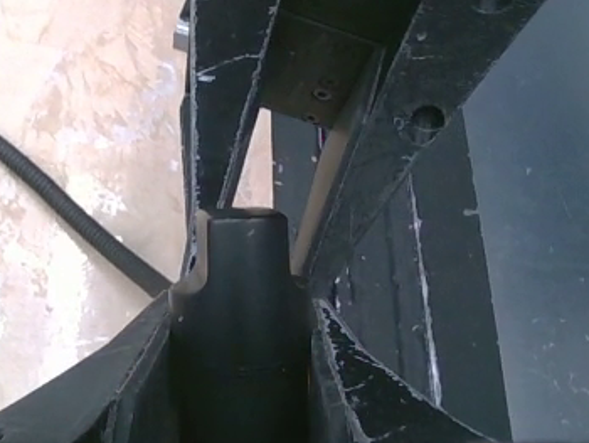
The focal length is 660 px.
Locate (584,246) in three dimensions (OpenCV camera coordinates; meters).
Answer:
(0.215, 0.018, 0.489)

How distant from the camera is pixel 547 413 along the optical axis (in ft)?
1.427

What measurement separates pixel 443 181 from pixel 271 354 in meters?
0.398

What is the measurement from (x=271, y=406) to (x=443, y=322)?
351 millimetres

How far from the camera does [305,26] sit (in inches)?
6.52

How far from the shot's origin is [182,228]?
0.451m

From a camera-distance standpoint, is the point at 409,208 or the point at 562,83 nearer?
the point at 409,208

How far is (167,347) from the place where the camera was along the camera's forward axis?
11.3 centimetres

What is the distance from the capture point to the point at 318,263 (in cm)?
16.4

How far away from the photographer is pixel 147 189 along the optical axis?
45.7 cm

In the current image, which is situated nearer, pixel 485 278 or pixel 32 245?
pixel 32 245

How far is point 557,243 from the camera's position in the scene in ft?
1.595

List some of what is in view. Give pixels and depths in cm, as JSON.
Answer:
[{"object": "black fitting", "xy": [238, 413], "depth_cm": 11.4}]

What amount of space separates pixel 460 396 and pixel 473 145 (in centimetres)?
19.1

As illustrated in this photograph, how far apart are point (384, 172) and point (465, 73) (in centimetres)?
3.0

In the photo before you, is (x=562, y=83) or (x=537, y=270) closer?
(x=537, y=270)

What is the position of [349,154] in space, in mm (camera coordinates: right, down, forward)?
(13, -16, 153)

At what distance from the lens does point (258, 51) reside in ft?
0.467
